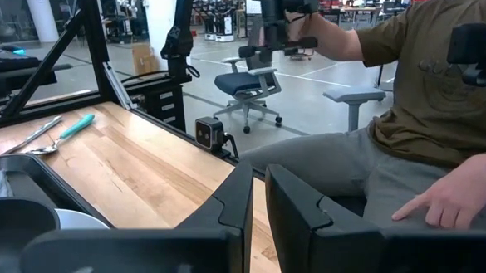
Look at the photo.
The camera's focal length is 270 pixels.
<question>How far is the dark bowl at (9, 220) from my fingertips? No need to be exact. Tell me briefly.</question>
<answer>That's about 25 centimetres.</answer>
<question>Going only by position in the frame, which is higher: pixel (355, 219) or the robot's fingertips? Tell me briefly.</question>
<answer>The robot's fingertips are higher in the frame.</answer>
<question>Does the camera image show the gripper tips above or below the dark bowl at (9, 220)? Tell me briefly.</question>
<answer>In the camera image, the gripper tips are above the dark bowl at (9, 220).</answer>
